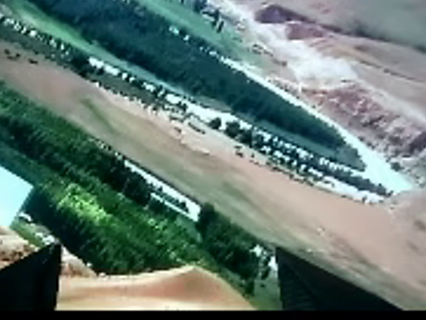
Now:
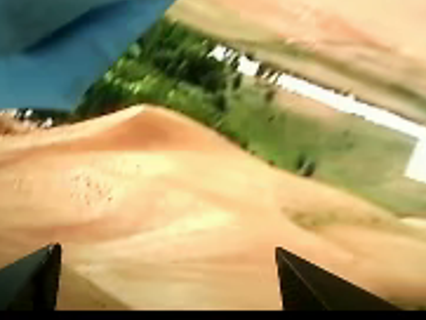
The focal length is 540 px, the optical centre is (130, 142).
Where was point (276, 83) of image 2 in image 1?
hidden
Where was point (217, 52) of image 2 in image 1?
[257, 250]
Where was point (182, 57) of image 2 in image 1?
[230, 249]
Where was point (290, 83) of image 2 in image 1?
hidden
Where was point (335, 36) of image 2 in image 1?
[340, 252]
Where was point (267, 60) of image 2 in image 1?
hidden
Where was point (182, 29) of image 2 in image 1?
[232, 228]
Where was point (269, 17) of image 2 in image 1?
[295, 230]
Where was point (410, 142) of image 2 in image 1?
out of view
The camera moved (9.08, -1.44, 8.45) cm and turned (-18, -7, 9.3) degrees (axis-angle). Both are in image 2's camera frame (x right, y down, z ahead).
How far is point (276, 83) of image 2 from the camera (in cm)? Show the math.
Match in image 1: hidden, so can't triangulate
Estimated depth ≈ 29.2 cm
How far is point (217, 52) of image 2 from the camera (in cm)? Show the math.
Match in image 1: (257, 250)
Lens distortion: small
With the camera's turn undone = (257, 250) rotated by (18, 7, -9.3) degrees = (331, 52)
Shift in x = 331 - 217 = 114 px
Pixels from centre = 331 - 130 = 201 px
Depth = (focal length * move right - pixels from centre * move ahead) / shift = (540 * 9.08 - 201 * 8.45) / 114 = (4903.2 - 1698.45) / 114 = 3204.75 / 114 = 28.1 cm
